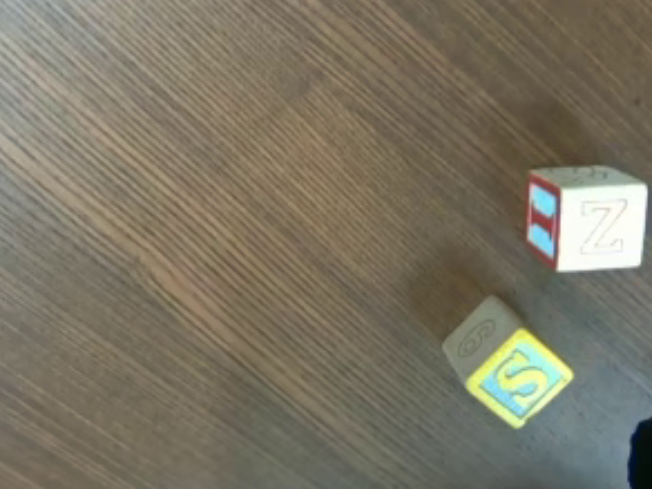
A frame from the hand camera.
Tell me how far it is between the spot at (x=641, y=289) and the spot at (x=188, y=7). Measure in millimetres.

roughly 203 millimetres

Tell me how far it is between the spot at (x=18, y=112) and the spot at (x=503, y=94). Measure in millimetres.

roughly 171 millimetres

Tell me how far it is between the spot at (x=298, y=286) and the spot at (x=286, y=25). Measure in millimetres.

roughly 96 millimetres

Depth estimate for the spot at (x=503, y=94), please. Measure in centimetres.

That's 26.0 centimetres.

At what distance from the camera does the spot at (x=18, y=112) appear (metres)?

The depth is 0.243 metres.

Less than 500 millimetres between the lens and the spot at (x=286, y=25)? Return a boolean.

True

